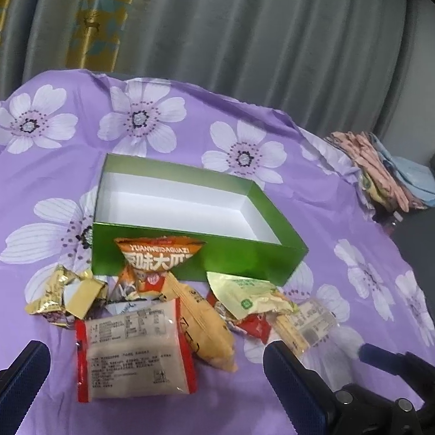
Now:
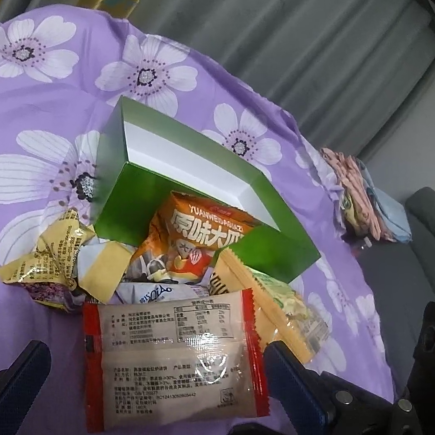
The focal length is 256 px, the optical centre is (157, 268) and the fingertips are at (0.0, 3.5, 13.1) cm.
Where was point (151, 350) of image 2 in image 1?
[110, 345]
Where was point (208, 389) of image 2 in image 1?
[145, 369]
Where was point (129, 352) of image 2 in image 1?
[98, 347]
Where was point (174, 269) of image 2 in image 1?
[139, 290]
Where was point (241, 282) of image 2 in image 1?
[175, 293]
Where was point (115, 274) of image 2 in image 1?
[87, 300]
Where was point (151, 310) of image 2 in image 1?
[112, 319]
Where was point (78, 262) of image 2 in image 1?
[63, 296]
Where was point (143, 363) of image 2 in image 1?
[106, 353]
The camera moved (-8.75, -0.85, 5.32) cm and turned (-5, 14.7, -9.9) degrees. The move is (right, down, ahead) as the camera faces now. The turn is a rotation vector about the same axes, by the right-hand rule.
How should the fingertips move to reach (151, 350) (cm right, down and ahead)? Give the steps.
Match in image 1: (110, 345)
Lens distortion: small
Corrected for the turn = (110, 345) rotated by (5, -14.7, 9.9) degrees = (27, 311)
Disparity in x = 27 - 151 = -124 px
Pixels from centre = 27 - 157 = -130 px
Depth = (focal length * move right - pixels from centre * move ahead) / disparity = (256 * (-8.75) - (-130) * 5.32) / (-124) = (-2240 - (-691.6)) / (-124) = -1548.4 / (-124) = 12.5 cm
Right of the camera ~ -0.3 cm
Down from the camera ~ 4.2 cm
From the fingertips = (right, down, depth) - fingertips = (-0.3, 4.2, 12.5) - (0.0, 3.5, 13.1) = (-0.3, 0.7, -0.6) cm
Between the fingers? yes
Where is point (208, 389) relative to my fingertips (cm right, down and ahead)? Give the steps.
Match in image 1: (145, 369)
Lens distortion: noticeable, but triangulation still works here
Corrected for the turn = (145, 369) rotated by (5, -14.7, 9.9) degrees = (62, 339)
Disparity in x = 62 - 208 = -146 px
Pixels from centre = 62 - 157 = -95 px
Depth = (focal length * move right - pixels from centre * move ahead) / disparity = (256 * (-8.75) - (-95) * 5.32) / (-146) = (-2240 - (-505.4)) / (-146) = -1734.6 / (-146) = 11.9 cm
Right of the camera ~ 2.6 cm
Down from the camera ~ 6.2 cm
From the fingertips = (right, down, depth) - fingertips = (2.6, 6.2, 11.9) - (0.0, 3.5, 13.1) = (2.6, 2.7, -1.2) cm
Between the fingers? no
